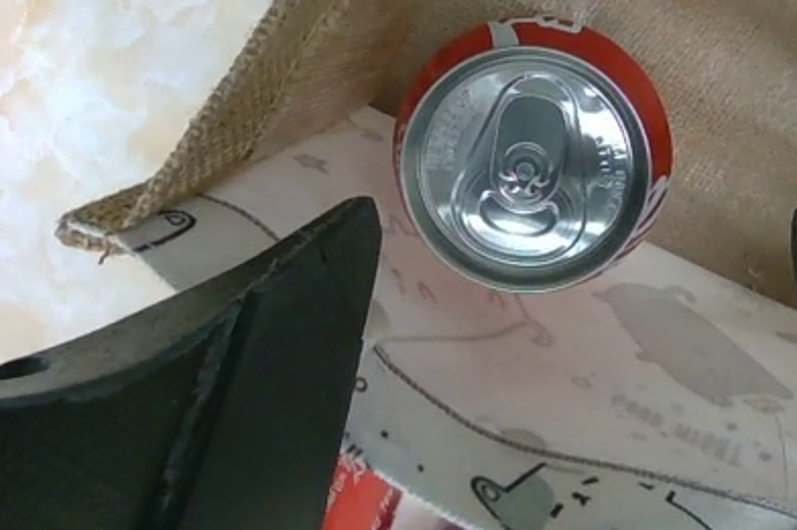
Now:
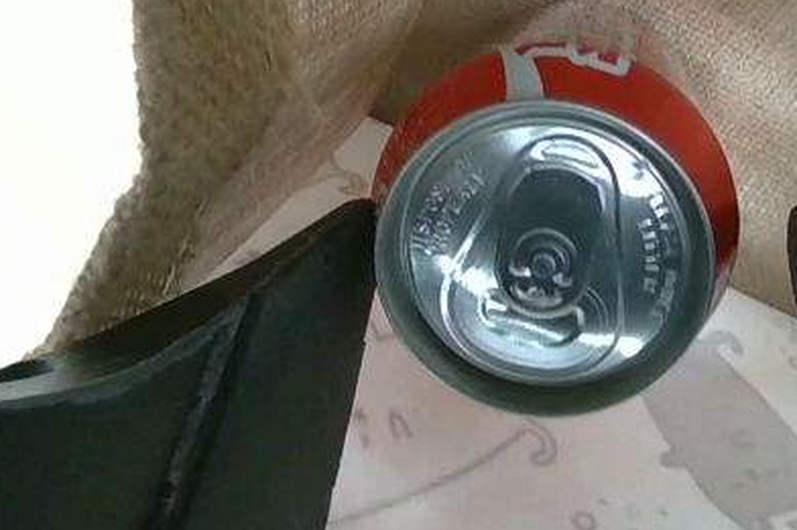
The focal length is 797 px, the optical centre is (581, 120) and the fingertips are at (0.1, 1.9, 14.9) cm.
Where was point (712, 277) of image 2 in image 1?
[651, 179]
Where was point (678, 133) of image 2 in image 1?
[627, 75]
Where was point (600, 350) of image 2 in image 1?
[572, 232]
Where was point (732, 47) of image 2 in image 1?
[678, 51]
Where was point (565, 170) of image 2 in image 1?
[539, 97]
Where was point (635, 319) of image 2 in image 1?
[596, 210]
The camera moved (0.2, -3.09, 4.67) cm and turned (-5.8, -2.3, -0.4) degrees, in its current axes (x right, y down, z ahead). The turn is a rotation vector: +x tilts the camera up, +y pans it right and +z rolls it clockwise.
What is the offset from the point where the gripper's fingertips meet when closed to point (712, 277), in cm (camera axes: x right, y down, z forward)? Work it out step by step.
Match in image 1: (651, 179)
Lens distortion: small
Without the rotation = (651, 179) rotated by (5.8, 2.3, 0.4) degrees = (683, 99)
Parallax in y = 99 - 277 = -178 px
Pixels from centre = 99 - 120 = -21 px
Depth = (focal length * move down - pixels from centre * move ahead) / parallax = (797 * (-3.09) - (-21) * 4.67) / (-178) = (-2462.73 - (-98.07)) / (-178) = -2364.66 / (-178) = 13.3 cm
Right of the camera = (x - centre x) * depth / focal length = (712 - 581) * 13.3 / 797 = 2.2 cm
Down from the camera = (y - centre y) * depth / focal length = (277 - 120) * 13.3 / 797 = 2.6 cm
Offset = (right, down, depth) - fingertips = (2.2, 2.6, 13.3) - (0.1, 1.9, 14.9) = (2.1, 0.7, -1.6) cm
Would closing now pinch that exact spot? maybe
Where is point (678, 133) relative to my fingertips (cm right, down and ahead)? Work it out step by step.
Match in image 1: (627, 75)
Lens distortion: small
Without the rotation = (627, 75) rotated by (5.8, 2.3, 0.4) degrees = (661, -7)
Parallax in y = -7 - 133 = -140 px
Pixels from centre = -7 - 120 = -127 px
Depth = (focal length * move down - pixels from centre * move ahead) / parallax = (797 * (-3.09) - (-127) * 4.67) / (-140) = (-2462.73 - (-593.09)) / (-140) = -1869.64 / (-140) = 13.4 cm
Right of the camera = (x - centre x) * depth / focal length = (678 - 581) * 13.4 / 797 = 1.6 cm
Down from the camera = (y - centre y) * depth / focal length = (133 - 120) * 13.4 / 797 = 0.2 cm
Offset = (right, down, depth) - fingertips = (1.6, 0.2, 13.4) - (0.1, 1.9, 14.9) = (1.5, -1.7, -1.5) cm
Would closing now pinch that exact spot? no
